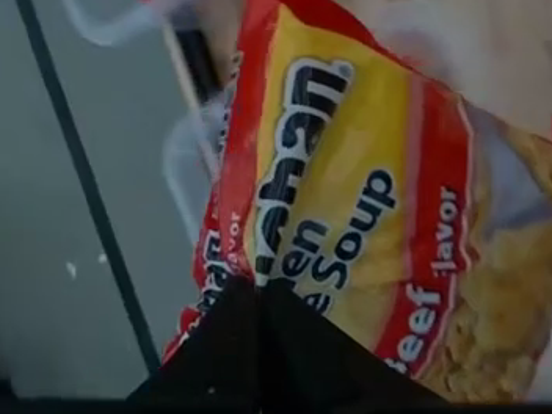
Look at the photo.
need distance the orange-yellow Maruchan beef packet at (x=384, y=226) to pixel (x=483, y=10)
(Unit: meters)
Just about 0.303 metres.
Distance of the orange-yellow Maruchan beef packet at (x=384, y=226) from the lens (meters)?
I'd say 0.117 metres.
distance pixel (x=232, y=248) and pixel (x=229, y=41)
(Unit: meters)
Just about 0.366 metres.
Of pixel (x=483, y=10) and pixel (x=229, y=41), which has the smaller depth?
Pixel (x=483, y=10) is the nearer one.
